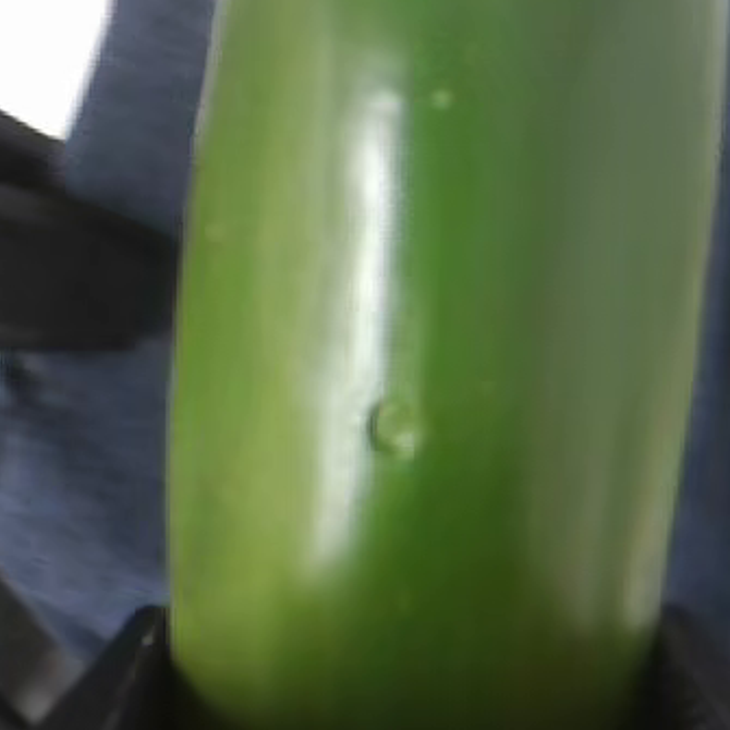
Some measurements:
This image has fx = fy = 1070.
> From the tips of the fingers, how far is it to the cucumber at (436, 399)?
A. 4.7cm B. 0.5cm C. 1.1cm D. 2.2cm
A
